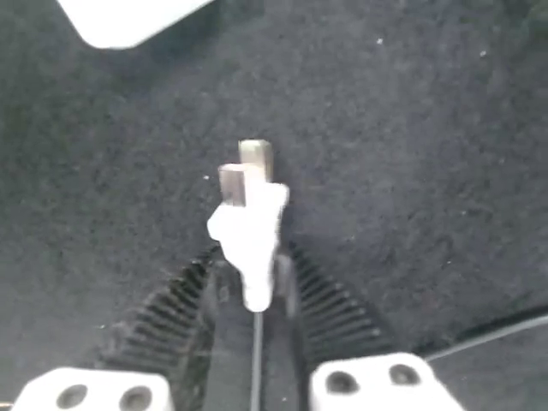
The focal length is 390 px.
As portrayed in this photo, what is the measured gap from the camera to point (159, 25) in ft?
0.302

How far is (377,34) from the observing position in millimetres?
96

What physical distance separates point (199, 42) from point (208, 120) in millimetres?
19

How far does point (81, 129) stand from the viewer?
10.5cm

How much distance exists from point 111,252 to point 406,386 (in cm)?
9.0

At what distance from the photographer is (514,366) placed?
141 millimetres

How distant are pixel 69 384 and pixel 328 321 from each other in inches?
2.15

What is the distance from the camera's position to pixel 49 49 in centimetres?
9.7

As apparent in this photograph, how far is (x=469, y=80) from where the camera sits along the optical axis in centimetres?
10.0

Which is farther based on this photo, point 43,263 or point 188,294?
point 43,263

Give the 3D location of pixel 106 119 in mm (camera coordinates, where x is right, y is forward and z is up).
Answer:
(-43, 104, 21)

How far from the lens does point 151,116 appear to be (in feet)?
0.341

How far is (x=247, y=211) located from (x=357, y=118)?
0.038m

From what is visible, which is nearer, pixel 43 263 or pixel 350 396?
pixel 350 396

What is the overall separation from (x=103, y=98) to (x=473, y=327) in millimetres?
137

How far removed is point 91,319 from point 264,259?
0.067 m

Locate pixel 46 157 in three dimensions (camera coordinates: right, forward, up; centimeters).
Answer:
(-6.2, 10.9, 1.2)

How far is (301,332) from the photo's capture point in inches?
3.49

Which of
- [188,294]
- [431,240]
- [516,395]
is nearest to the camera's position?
[188,294]

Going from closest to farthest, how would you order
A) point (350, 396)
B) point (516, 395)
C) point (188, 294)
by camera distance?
point (350, 396)
point (188, 294)
point (516, 395)

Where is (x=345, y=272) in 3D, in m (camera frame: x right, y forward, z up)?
(0.024, 0.124, -0.023)

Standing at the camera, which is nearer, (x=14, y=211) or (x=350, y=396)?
(x=350, y=396)

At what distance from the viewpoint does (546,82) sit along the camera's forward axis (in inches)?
3.96
